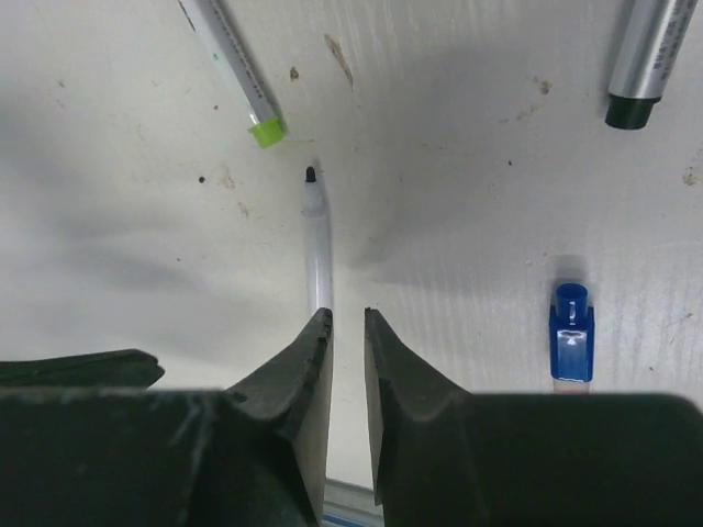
<question>I need to line up with the black-ended pen at (657, 24). How far sideways (cm)?</question>
<answer>Estimate: 6.3 centimeters to the right.</answer>
<question>What left-right shift would put the TCP in line with the lime-ended pen at (205, 15) (cm)?</question>
<answer>4.1 centimeters to the left to line up with the lime-ended pen at (205, 15).</answer>
<question>gap between jaw tips and the blue cap (cm)?</question>
<answer>Approximately 7.1 centimeters.</answer>
<question>Say the depth of the black-ended pen at (657, 24). (in cm)</question>
<answer>Roughly 8.6 centimeters from the viewpoint.</answer>
<question>Going 8.6 centimeters along the direction the fingers point: short of the lime-ended pen at (205, 15) still?</question>
<answer>No.</answer>
